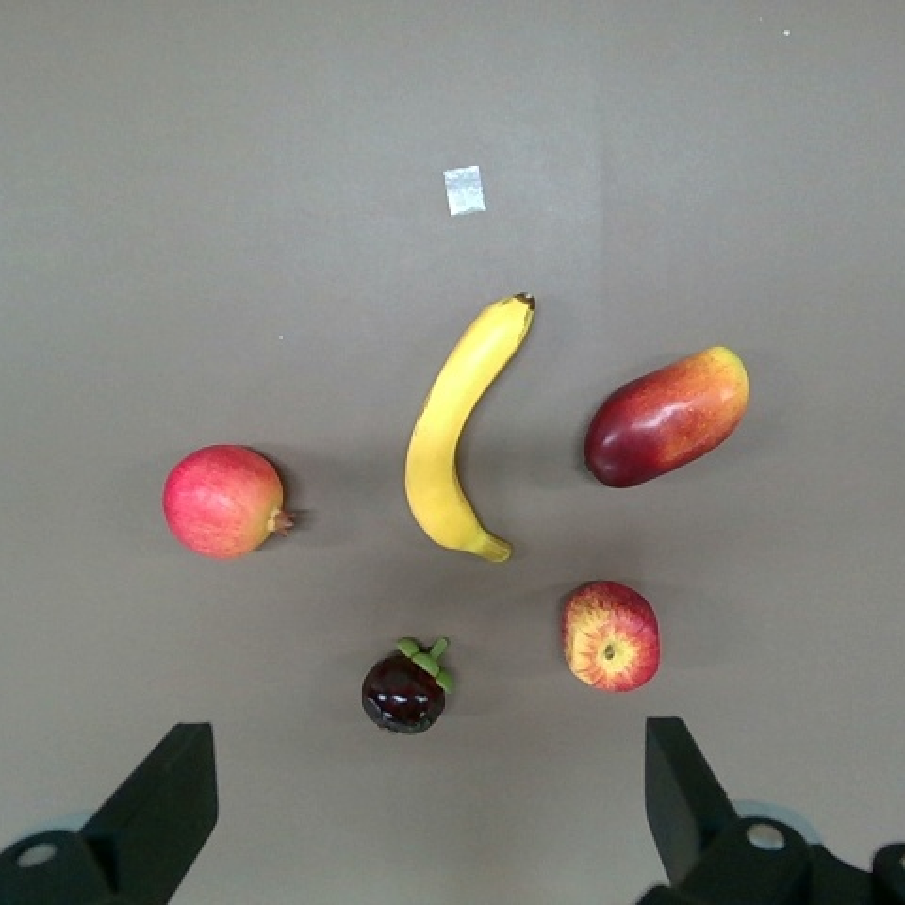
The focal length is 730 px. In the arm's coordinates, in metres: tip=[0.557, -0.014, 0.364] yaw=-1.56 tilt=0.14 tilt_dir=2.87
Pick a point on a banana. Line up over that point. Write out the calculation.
Banana: at (451, 430)
Spot straight below the gripper: (486, 431)
Offset right in the picture: about -0.023 m
Offset up in the picture: about 0.006 m
Picture right, in the arm's axes = (cos(yaw), sin(yaw)) = (cos(-1.56), sin(-1.56)) = (0.011, -1.000)
Picture up, in the arm's axes = (-sin(yaw), cos(yaw)) = (1.000, 0.011)
Move = offset right * picture right + offset up * picture up = -0.023 * (0.011, -1.000) + 0.006 * (1.000, 0.011) = (0.006, 0.023) m
Goal = tip + move = (0.557, -0.014) + (0.006, 0.023) = (0.563, 0.009) m
Length of the move = sqrt(0.006^2 + 0.023^2) = 0.024 m
Already lined up (within 0.02 m)? 0.024 >= 0.02, so no
